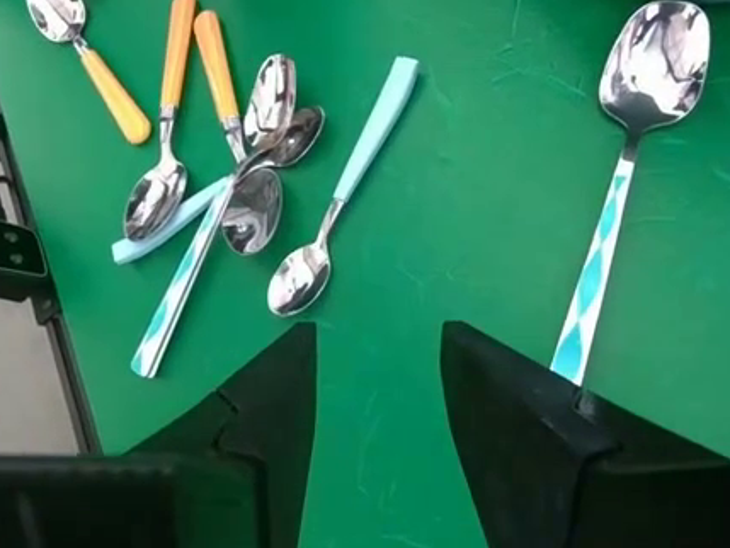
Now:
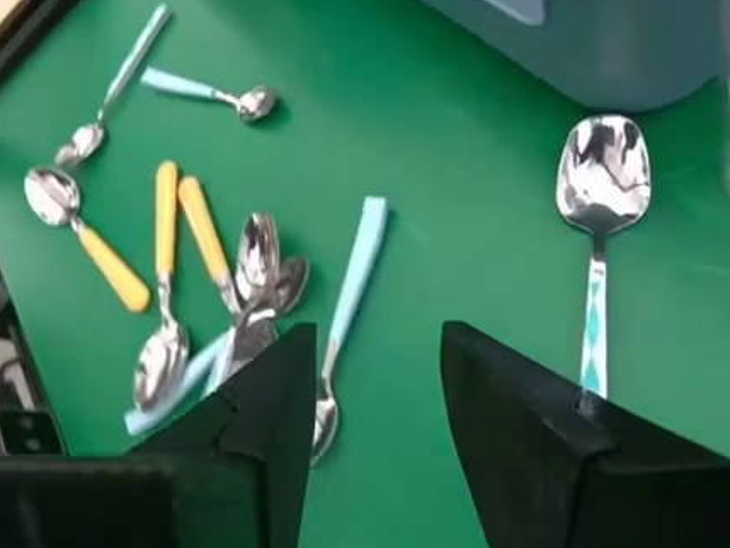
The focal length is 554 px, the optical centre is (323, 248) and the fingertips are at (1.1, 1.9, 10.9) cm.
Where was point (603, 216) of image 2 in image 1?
[644, 109]
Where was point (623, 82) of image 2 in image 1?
out of view
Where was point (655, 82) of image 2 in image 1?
out of view
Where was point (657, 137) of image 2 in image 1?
[725, 32]
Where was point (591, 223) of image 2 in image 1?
[629, 116]
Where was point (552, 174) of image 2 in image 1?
[602, 55]
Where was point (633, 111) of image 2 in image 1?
[706, 2]
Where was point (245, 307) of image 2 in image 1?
[251, 153]
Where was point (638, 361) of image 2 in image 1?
[643, 265]
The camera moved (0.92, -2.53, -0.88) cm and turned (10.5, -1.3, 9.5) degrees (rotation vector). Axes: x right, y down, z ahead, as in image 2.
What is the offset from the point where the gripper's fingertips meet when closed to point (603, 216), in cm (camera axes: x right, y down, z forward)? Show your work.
In image 1: (644, 109)
Lens distortion: small
Corrected for the turn = (644, 109) rotated by (-10.5, 1.3, -9.5) degrees = (630, 161)
Shift in y = 161 - 216 = -55 px
Pixels from centre = 161 - 248 = -87 px
Depth = (focal length * move down - pixels from centre * move ahead) / shift = (554 * (-2.53) - (-87) * (-0.88)) / (-55) = (-1401.62 - 76.56) / (-55) = -1478.18 / (-55) = 26.9 cm
Right of the camera = (x - centre x) * depth / focal length = (603 - 323) * 26.9 / 554 = 13.6 cm
Down from the camera = (y - centre y) * depth / focal length = (216 - 248) * 26.9 / 554 = -1.6 cm
From the fingertips = (right, down, depth) - fingertips = (13.6, -1.6, 26.9) - (1.1, 1.9, 10.9) = (12.5, -3.5, 16.0) cm
Is that point where the fingertips would close? no
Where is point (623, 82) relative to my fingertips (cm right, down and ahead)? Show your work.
In image 1: out of view, so can't triangulate
Depth by eye ≈ 24.9 cm
Right of the camera = (x - centre x) * depth / focal length = (623 - 323) * 24.9 / 554 = 13.5 cm
Down from the camera = (y - centre y) * depth / focal length = (82 - 248) * 24.9 / 554 = -7.5 cm
From the fingertips = (right, down, depth) - fingertips = (13.5, -7.5, 24.9) - (1.1, 1.9, 10.9) = (12.4, -9.4, 14.0) cm
Is that point where the fingertips would close? no
